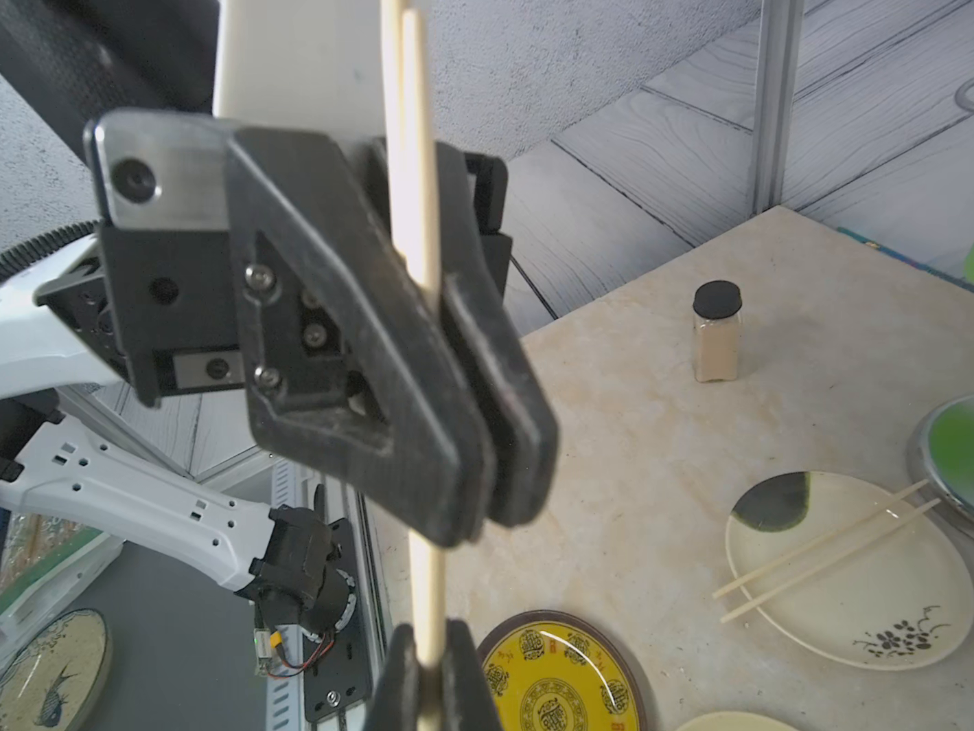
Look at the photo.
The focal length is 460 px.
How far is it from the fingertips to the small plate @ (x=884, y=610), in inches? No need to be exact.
17 inches
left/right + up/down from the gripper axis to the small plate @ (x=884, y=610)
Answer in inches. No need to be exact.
13 inches to the right / 9 inches down
